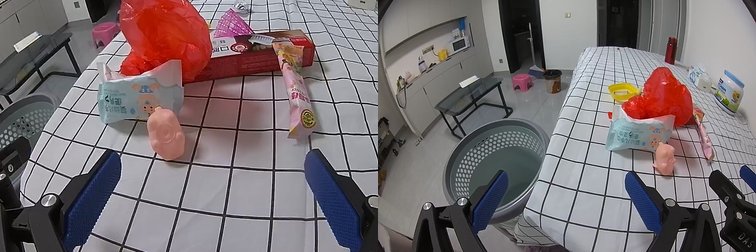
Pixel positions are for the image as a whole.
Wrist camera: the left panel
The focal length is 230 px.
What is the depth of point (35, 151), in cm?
22.7
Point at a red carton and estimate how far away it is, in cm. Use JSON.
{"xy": [256, 59], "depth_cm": 29.2}
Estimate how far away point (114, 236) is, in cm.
15.8
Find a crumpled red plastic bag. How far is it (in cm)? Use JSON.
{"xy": [167, 33], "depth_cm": 19.5}
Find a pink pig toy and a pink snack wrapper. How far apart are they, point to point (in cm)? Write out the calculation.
Pink pig toy: at (167, 134), depth ≈ 20.7 cm
Pink snack wrapper: at (297, 96), depth ≈ 22.3 cm
Offset in the image plane ≈ 13.3 cm
Depth offset = 22.3 - 20.7 = 1.6 cm
Total distance = sqrt(offset in the image plane^2 + depth offset^2) = sqrt(13.3^2 + 1.6^2) = 13.4 cm
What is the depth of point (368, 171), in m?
0.18
